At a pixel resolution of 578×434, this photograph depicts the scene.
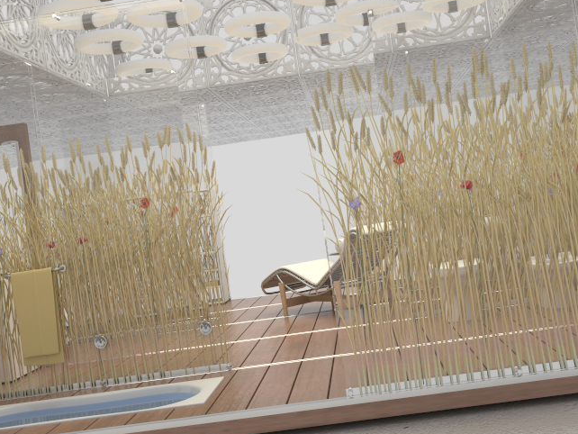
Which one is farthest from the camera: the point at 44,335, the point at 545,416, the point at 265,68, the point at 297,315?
the point at 265,68

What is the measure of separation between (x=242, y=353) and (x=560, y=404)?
8.84 ft

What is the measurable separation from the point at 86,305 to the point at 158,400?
926 mm

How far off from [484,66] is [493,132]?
350mm

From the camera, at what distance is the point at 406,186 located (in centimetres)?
413

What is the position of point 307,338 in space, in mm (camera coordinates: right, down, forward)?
(149, 967, 6426)

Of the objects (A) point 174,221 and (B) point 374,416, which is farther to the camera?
(A) point 174,221

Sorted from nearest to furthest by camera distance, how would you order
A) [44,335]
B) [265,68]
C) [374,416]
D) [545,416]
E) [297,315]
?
[545,416] < [374,416] < [44,335] < [297,315] < [265,68]

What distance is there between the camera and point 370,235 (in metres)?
4.15

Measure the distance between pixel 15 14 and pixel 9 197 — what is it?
2794 millimetres

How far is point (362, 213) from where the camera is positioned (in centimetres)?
415

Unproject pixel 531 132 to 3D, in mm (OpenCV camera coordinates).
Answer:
(1254, -435, 4070)

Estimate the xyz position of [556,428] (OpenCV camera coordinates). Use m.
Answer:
(1.25, 0.98, 3.71)

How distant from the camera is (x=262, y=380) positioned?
5.07 metres

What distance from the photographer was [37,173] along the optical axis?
5.58 metres

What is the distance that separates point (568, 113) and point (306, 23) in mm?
1439

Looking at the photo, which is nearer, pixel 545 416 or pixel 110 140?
pixel 545 416

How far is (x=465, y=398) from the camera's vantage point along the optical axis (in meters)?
4.14

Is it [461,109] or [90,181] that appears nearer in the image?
[461,109]

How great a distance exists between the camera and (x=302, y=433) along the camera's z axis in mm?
4274

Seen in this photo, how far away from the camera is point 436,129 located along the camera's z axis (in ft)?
13.5

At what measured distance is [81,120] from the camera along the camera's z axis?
5.55 m

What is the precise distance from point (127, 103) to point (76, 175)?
61cm
